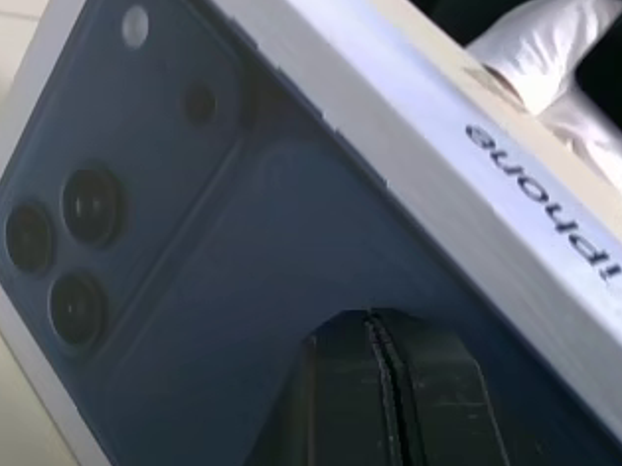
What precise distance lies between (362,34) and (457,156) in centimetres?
3.1

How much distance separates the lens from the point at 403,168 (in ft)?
0.33

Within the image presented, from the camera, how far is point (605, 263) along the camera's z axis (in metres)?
0.10

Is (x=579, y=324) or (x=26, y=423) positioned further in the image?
(x=26, y=423)

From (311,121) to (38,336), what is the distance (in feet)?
0.23

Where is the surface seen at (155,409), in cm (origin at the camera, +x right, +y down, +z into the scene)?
(-2.5, 2.9, 12.4)

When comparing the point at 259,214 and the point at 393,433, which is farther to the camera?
the point at 259,214

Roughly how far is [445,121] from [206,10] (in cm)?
4.0

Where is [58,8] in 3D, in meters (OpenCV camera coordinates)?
(-0.044, -0.039, 0.136)

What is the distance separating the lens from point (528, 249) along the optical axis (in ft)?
0.30

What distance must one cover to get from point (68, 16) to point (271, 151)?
0.05m

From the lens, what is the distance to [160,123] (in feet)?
0.40

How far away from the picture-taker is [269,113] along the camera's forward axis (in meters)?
0.11

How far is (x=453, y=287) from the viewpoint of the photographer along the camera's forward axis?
3.82 inches

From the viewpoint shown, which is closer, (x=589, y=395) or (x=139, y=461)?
(x=589, y=395)

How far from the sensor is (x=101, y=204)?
13.0 cm

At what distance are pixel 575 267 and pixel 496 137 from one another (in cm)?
3.2

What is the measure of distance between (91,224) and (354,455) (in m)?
0.08

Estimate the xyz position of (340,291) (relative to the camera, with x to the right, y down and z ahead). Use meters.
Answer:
(0.004, 0.008, 0.107)

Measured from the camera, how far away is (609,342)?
0.09 meters

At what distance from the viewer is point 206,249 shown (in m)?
0.12
